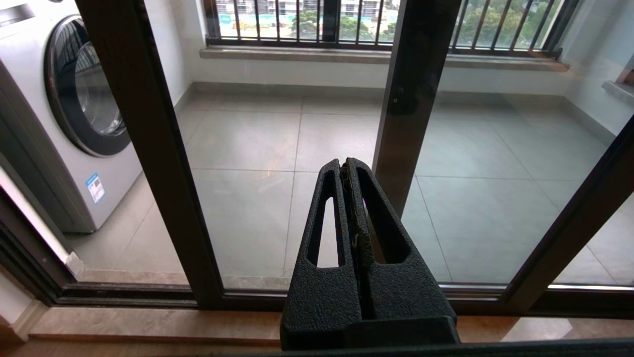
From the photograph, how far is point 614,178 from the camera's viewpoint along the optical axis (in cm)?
69.3

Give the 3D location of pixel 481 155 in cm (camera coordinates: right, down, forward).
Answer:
(34.8, -4.7, 66.2)

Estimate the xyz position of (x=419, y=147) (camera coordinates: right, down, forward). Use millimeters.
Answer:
(213, -63, 647)

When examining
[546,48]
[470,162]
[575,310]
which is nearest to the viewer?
[546,48]

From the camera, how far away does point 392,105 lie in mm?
584

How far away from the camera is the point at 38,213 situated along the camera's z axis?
37.82 inches

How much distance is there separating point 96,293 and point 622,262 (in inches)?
76.56

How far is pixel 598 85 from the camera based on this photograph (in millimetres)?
561

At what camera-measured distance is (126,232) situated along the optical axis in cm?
127.4

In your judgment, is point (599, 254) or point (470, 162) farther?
point (599, 254)

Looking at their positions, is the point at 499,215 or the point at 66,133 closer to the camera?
the point at 499,215

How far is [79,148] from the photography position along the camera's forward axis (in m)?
1.09

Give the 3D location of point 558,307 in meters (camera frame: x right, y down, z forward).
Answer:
(0.866, 0.454, 1.115)

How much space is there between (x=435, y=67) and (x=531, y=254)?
2.154 ft

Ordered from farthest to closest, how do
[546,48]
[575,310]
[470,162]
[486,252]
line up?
[575,310]
[486,252]
[470,162]
[546,48]

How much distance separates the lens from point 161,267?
1162 mm

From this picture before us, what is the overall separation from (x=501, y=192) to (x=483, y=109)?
0.804 ft

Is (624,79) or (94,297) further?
(94,297)

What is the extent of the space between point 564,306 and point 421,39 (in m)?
1.17

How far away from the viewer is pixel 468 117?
1.979ft

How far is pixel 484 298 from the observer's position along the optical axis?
1012 millimetres

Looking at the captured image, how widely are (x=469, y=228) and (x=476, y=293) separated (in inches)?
12.76

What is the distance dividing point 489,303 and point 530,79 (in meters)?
0.76
